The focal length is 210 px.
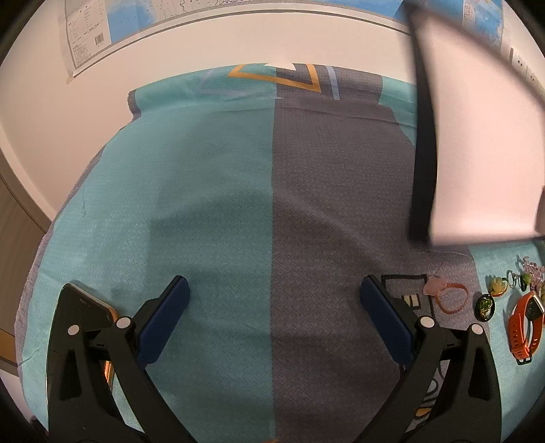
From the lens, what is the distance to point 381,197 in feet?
0.486

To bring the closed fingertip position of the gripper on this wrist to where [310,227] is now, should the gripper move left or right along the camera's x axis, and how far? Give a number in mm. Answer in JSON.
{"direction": "right", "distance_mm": 24}

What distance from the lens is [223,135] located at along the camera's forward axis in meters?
0.203

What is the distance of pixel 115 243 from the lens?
126 mm

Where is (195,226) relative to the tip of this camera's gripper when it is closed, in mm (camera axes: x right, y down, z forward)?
(-53, -30, 4)

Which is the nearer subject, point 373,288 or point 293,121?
point 373,288

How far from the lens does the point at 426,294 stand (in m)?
0.102

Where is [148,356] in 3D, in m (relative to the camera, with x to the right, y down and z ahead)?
(-0.048, 0.052, 0.056)

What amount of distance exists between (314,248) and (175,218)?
9.7cm

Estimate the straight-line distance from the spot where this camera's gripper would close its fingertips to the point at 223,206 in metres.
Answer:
0.058

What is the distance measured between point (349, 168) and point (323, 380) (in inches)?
6.17

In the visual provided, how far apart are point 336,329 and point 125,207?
180 millimetres

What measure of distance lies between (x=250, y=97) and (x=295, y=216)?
24.1 cm

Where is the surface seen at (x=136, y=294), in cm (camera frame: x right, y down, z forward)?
(-8.6, 4.7, 10.5)

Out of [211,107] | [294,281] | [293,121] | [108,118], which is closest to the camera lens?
[294,281]

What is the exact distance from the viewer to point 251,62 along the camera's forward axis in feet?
0.851

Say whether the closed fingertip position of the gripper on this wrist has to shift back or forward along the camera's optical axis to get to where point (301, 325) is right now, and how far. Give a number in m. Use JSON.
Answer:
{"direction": "back", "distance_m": 0.033}

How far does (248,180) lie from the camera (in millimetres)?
158

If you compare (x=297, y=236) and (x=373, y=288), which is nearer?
(x=373, y=288)

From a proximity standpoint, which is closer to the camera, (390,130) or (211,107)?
(390,130)

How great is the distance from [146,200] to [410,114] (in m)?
0.396

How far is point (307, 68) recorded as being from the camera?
9.88 inches

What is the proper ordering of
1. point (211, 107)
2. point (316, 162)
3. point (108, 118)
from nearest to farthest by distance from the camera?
point (316, 162), point (211, 107), point (108, 118)

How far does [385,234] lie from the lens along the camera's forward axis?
0.129m

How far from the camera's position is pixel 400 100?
26.1 centimetres

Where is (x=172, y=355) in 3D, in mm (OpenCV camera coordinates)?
(-55, 73, 86)
